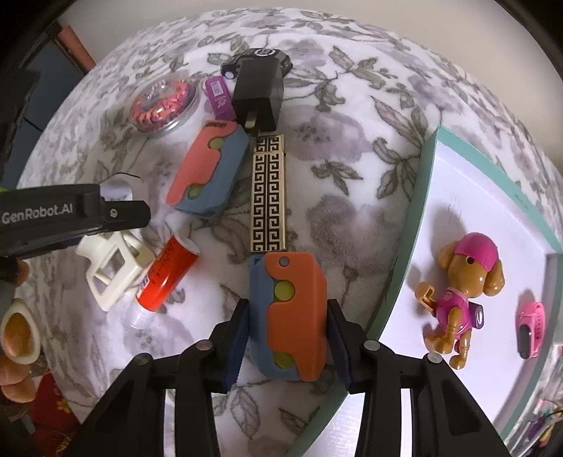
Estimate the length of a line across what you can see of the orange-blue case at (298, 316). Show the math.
Actual span ~ 3.9 cm
Opposite edges: (250, 316), (326, 316)
Span in pixels = 326 - 250 = 76 px
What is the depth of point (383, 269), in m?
0.126
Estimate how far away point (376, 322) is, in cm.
10.2
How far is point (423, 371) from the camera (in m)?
0.060
